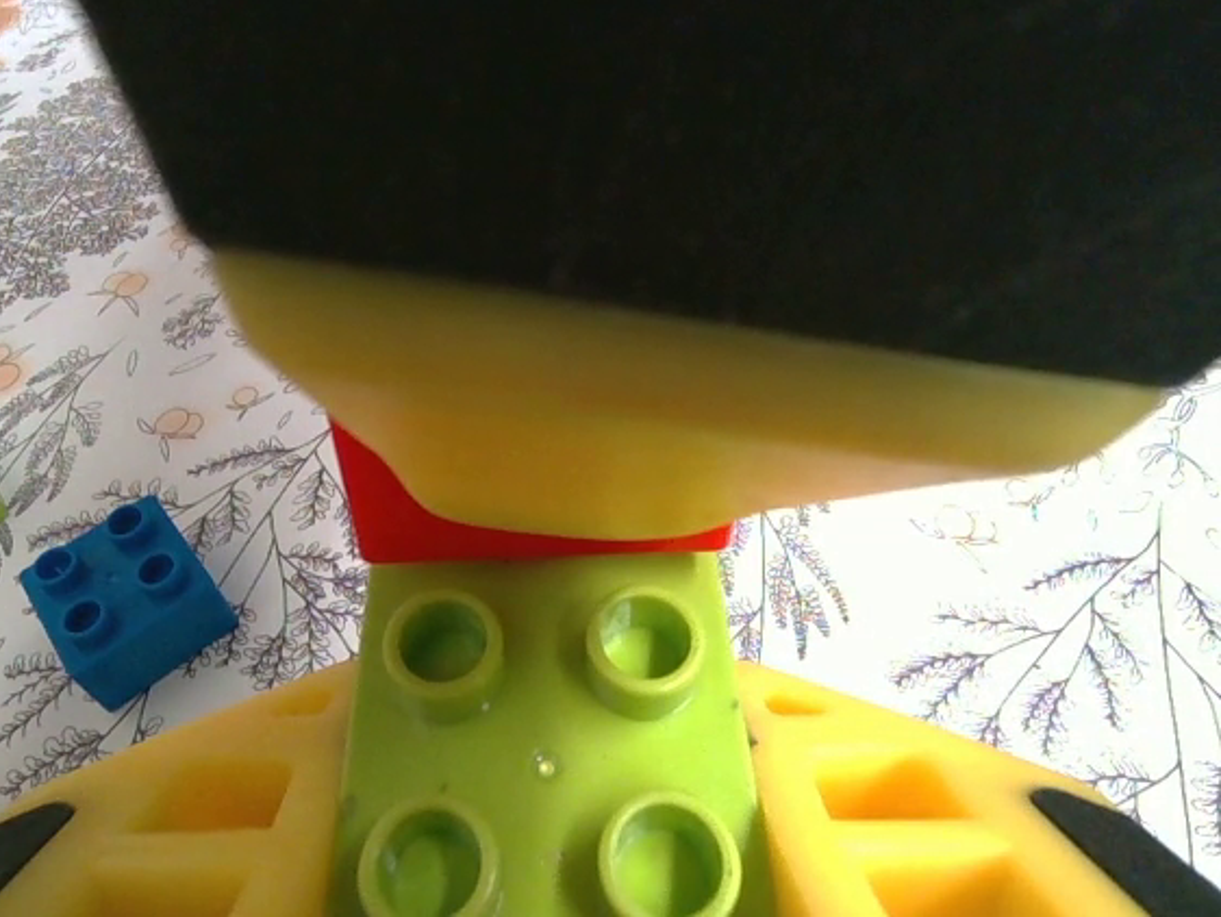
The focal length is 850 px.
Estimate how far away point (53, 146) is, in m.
0.332
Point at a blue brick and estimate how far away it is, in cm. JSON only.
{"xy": [127, 603], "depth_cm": 17.4}
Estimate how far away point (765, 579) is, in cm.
19.1
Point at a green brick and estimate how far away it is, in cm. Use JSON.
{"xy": [548, 737], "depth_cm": 6.5}
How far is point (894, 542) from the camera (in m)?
0.195
